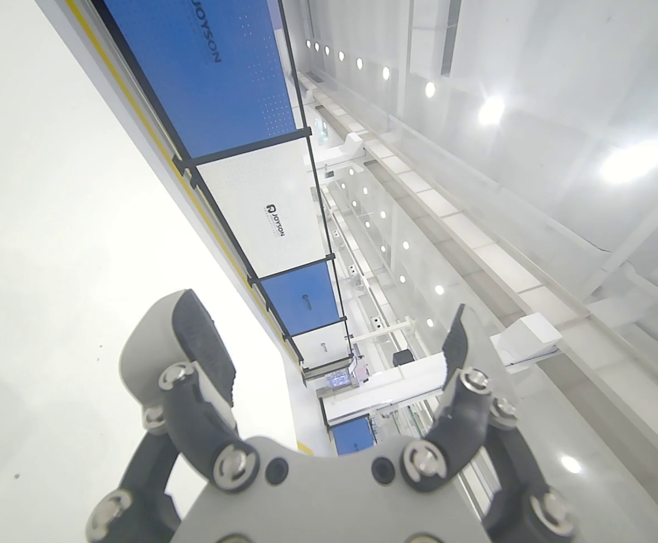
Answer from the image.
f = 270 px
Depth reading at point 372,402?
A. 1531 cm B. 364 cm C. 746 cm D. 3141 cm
B. 364 cm

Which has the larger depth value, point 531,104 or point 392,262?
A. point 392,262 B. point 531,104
A. point 392,262

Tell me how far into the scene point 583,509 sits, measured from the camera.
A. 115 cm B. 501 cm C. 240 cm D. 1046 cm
C. 240 cm

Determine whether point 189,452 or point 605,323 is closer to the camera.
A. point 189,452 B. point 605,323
A. point 189,452

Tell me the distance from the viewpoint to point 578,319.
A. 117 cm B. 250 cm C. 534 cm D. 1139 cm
B. 250 cm

